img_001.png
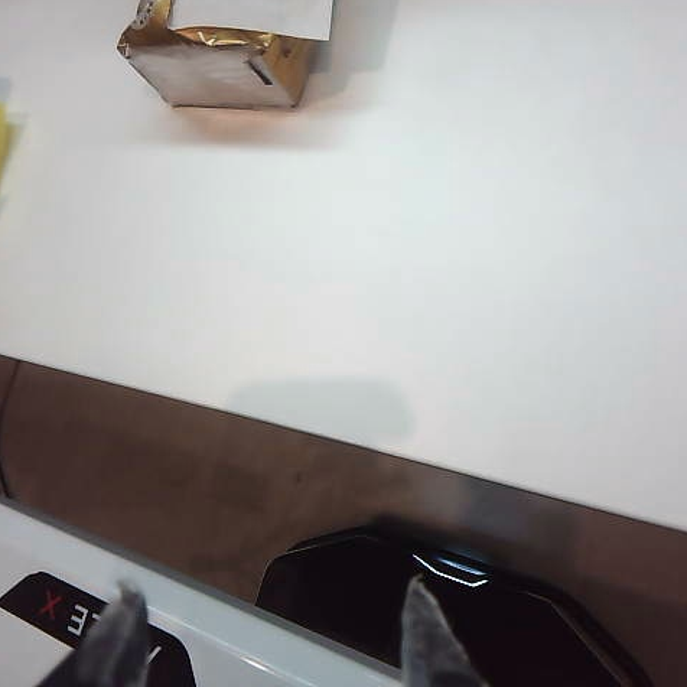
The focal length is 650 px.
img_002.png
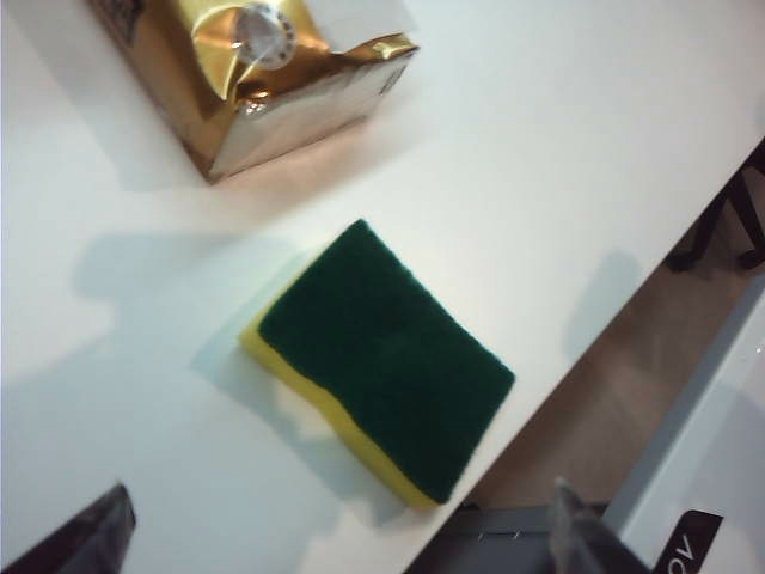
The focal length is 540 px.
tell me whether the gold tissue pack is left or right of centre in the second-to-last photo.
left
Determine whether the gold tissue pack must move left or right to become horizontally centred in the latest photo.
right
